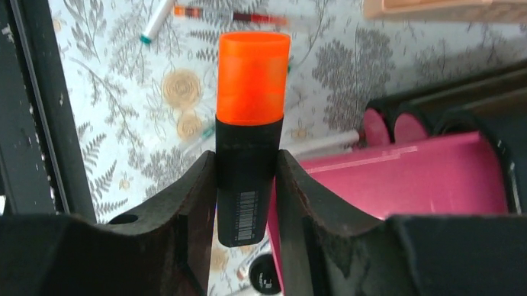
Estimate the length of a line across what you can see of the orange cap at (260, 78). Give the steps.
True span ≈ 2.5 cm
Opposite edges: (218, 76), (285, 80)
Span in the image = sqrt((285 - 218)^2 + (80 - 76)^2) = 67 px
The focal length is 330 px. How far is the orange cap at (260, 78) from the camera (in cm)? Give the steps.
Distance = focal length * true span / span in the image = 330 * 2.5 / 67 = 12.3 cm
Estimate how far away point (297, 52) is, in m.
0.343
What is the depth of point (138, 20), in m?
0.329
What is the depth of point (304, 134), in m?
0.353
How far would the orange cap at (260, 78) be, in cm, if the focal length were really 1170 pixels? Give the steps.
Distance = focal length * true span / span in the image = 1170 * 2.5 / 67 = 43.7 cm
